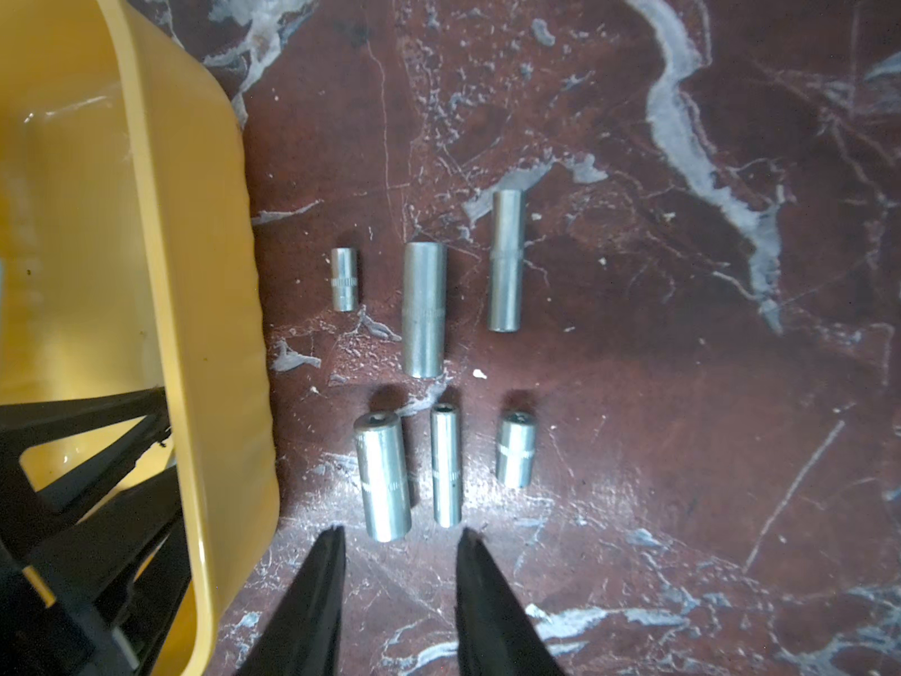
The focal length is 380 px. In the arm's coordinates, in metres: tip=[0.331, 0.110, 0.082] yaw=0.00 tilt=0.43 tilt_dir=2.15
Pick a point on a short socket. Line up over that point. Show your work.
Short socket: pixel (343, 257)
Spot straight below the gripper: (436, 447)
Offset right in the image: about -0.039 m
Offset up in the image: about 0.072 m
Image right, in the arm's axes = (cos(yaw), sin(yaw)) = (cos(0.00), sin(0.00)) = (1.000, 0.000)
Image up, in the arm's axes = (-sin(yaw), cos(yaw)) = (0.000, 1.000)
Move = offset right * image right + offset up * image up = -0.039 * (1.000, 0.000) + 0.072 * (0.000, 1.000) = (-0.039, 0.072) m
Goal = tip + move = (0.331, 0.110) + (-0.039, 0.072) = (0.292, 0.182) m
Distance to move = sqrt((-0.039)^2 + 0.072^2) = 0.082 m
Lined up before the move (within 0.02 m)? 0.082 >= 0.02, so no
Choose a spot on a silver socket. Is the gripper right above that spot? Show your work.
Silver socket: pixel (377, 428)
Spot straight below the gripper: (436, 447)
Offset right in the image: about -0.023 m
Offset up in the image: about 0.009 m
Image right, in the arm's axes = (cos(yaw), sin(yaw)) = (cos(0.00), sin(0.00)) = (1.000, 0.000)
Image up, in the arm's axes = (-sin(yaw), cos(yaw)) = (0.000, 1.000)
Move = offset right * image right + offset up * image up = -0.023 * (1.000, 0.000) + 0.009 * (0.000, 1.000) = (-0.023, 0.009) m
Goal = tip + move = (0.331, 0.110) + (-0.023, 0.009) = (0.308, 0.119) m
Distance to move = sqrt((-0.023)^2 + 0.009^2) = 0.025 m
Lined up (within 0.02 m)? 0.025 >= 0.02, so no
